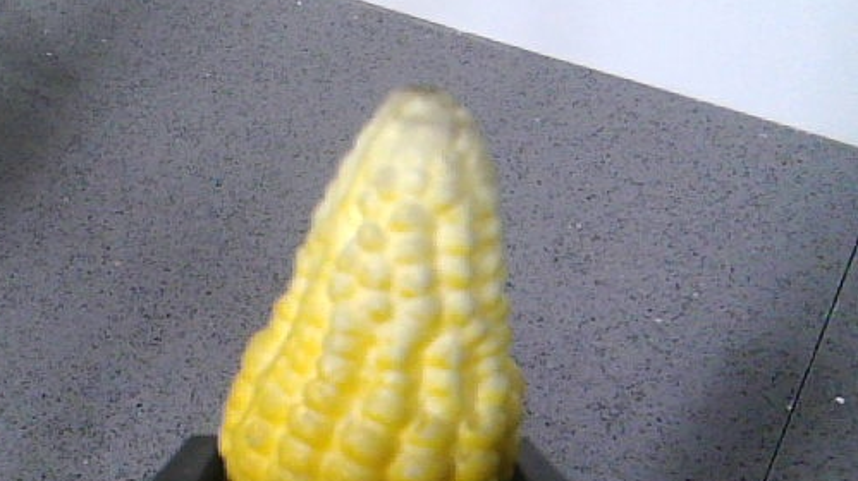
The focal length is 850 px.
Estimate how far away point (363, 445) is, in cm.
9.8
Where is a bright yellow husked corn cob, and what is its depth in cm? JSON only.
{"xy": [372, 421], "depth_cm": 9.8}
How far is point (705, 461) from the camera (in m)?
0.422
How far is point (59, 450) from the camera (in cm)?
47.7
